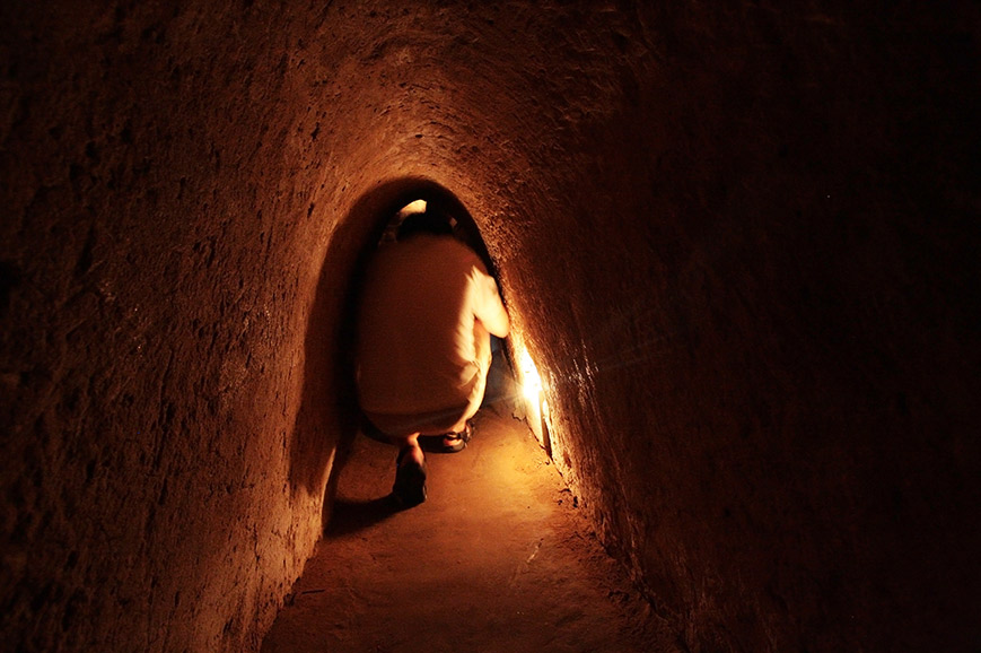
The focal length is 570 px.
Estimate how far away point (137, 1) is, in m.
0.679
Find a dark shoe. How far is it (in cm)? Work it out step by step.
Location: (409, 481)
Edge pixels: (406, 446), (410, 507)
Size in pixels = √((410 - 406)² + (507 - 446)²) = 61 px
Real size ≈ 18.8 cm
Depth = focal length × real size / size in pixels = 570 × 18.8 / 61 = 175.7 cm
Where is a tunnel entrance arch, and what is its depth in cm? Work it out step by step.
Location: (338, 330)
Edge pixels: (294, 489), (405, 177)
Size in pixels = √((405 - 294)² + (489 - 177)²) = 331 px
Real size ≈ 104.6 cm
Depth = focal length × real size / size in pixels = 570 × 104.6 / 331 = 180.1 cm
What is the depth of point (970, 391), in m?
0.611
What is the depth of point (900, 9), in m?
0.587
